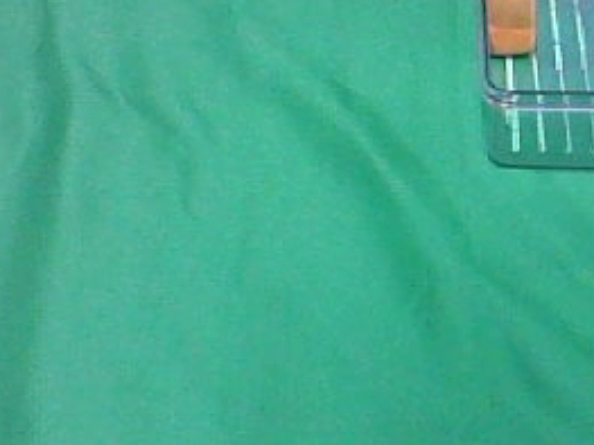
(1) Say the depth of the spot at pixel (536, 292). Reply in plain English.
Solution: Looks like 16.4 inches.
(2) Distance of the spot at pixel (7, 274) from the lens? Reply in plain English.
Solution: 17.0 inches from the camera.
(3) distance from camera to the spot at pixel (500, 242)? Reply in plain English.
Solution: Roughly 16.9 inches.
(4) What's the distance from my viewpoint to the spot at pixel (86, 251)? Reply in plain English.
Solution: Close to 17.2 inches.
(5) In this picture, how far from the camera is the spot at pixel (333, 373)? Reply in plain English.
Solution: Depth: 15.8 inches.
